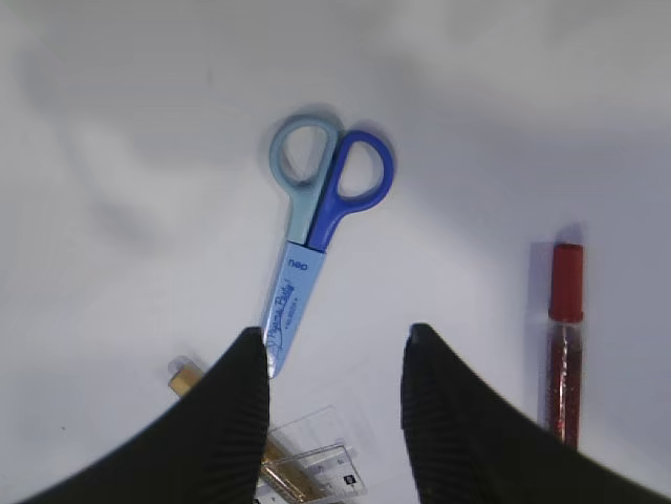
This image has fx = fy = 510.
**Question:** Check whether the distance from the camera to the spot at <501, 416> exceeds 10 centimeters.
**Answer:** no

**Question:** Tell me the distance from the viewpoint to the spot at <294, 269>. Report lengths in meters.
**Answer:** 0.225 meters, roughly.

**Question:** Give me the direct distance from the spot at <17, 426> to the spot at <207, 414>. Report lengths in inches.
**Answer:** Somewhere around 9.3 inches.

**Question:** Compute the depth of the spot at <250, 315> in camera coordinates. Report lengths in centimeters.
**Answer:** About 23.8 centimeters.

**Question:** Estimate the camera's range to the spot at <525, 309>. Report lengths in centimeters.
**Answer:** The camera is 23.3 centimeters from the spot at <525, 309>.

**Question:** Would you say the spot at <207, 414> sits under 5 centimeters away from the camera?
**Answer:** no

